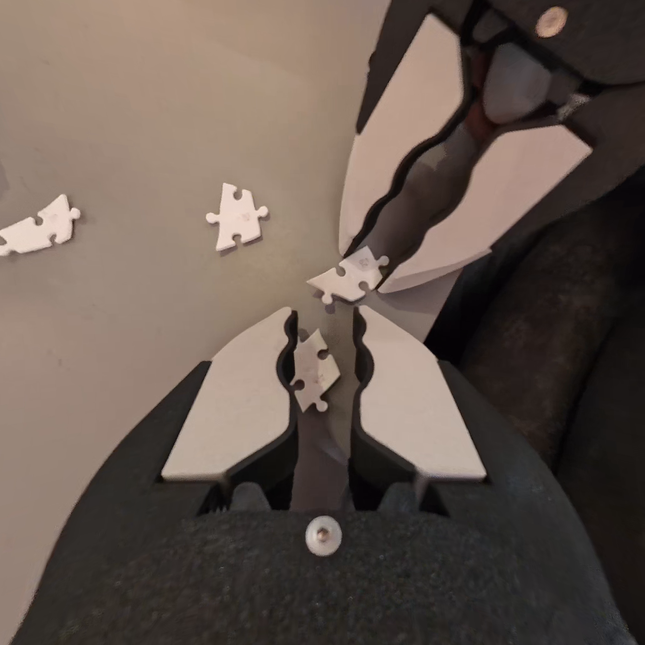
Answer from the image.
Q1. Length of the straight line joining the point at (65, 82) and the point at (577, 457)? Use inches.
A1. Approx. 14.5 inches

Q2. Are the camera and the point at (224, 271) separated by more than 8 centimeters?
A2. Yep

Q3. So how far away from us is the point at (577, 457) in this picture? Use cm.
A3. Approx. 14.9 centimeters

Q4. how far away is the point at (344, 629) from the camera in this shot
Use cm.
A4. Approx. 3.8 centimeters

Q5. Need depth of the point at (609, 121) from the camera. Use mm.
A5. Approx. 88 millimeters

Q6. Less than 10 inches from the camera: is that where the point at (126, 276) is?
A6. Yep

